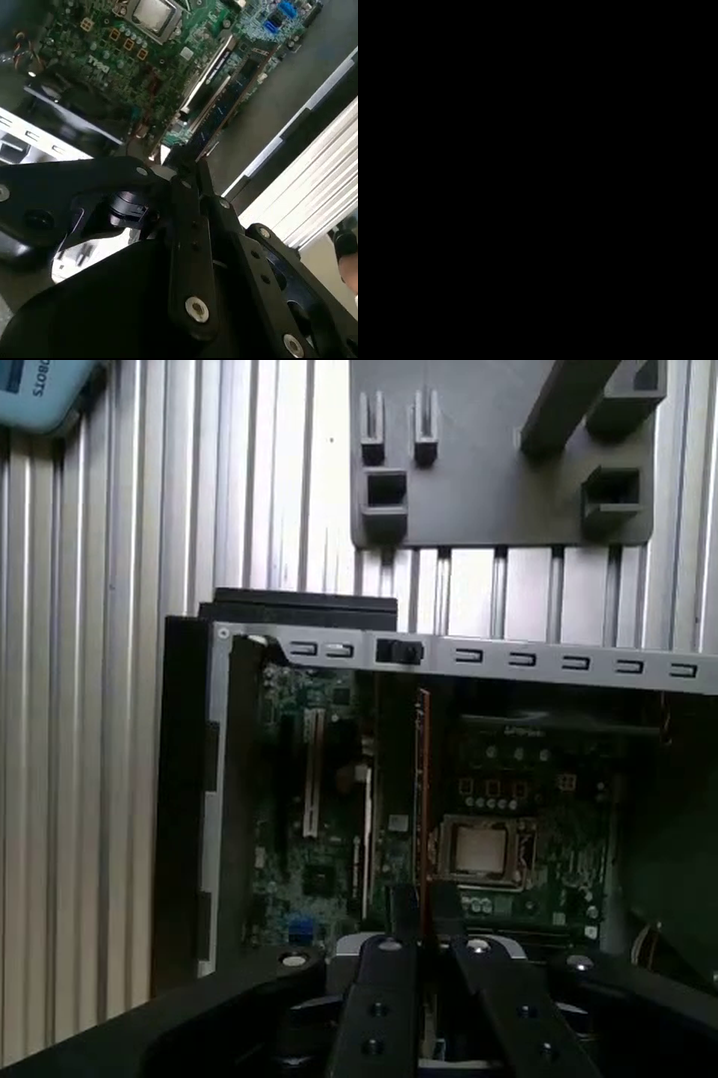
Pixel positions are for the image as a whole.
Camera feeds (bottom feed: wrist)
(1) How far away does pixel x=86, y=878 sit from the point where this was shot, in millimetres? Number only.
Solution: 437
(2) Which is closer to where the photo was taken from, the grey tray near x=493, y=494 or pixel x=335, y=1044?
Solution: pixel x=335, y=1044
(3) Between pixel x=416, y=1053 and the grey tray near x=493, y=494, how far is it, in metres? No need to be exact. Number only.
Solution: 0.39
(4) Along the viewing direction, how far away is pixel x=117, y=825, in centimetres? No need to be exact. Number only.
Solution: 43
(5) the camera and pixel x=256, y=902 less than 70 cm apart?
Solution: Yes.
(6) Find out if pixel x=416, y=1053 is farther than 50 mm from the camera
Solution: Yes.
